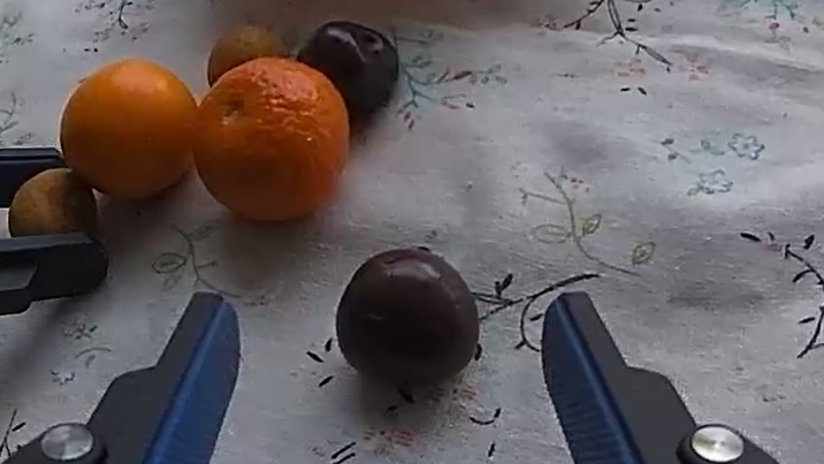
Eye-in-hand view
the dark plum grip opening (m)	0.028
estimated depth of the dark plum (m)	0.130
